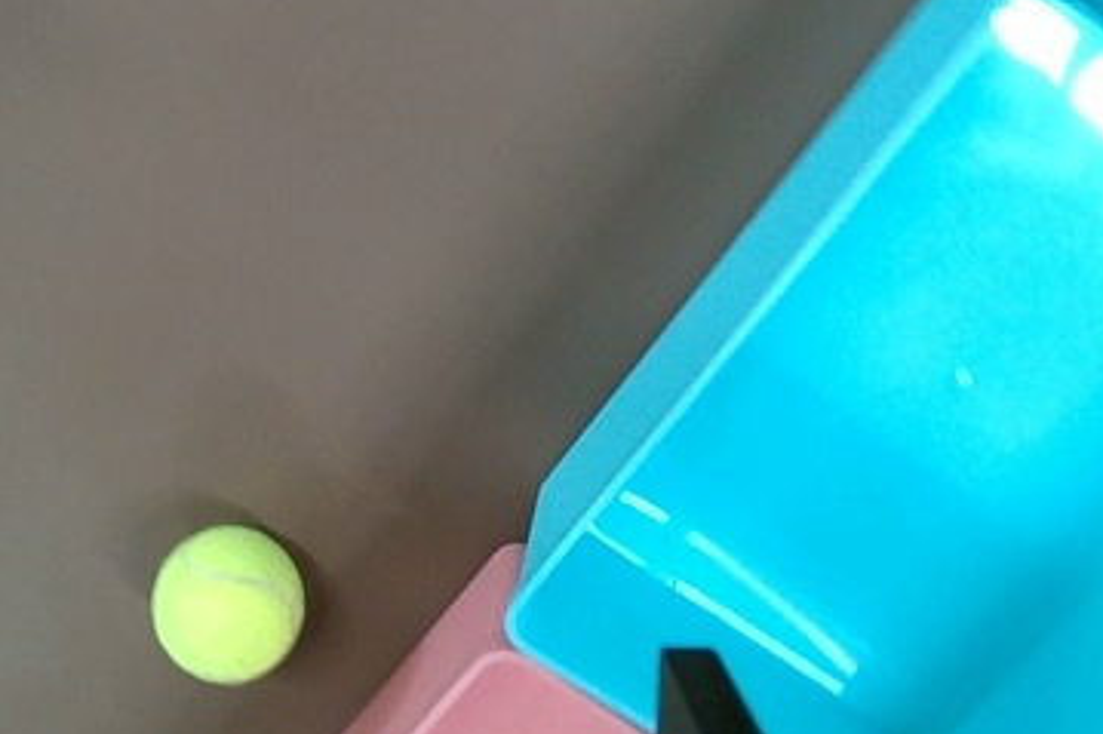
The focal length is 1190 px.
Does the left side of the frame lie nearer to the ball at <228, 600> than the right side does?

Yes

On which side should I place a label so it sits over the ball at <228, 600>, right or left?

Left

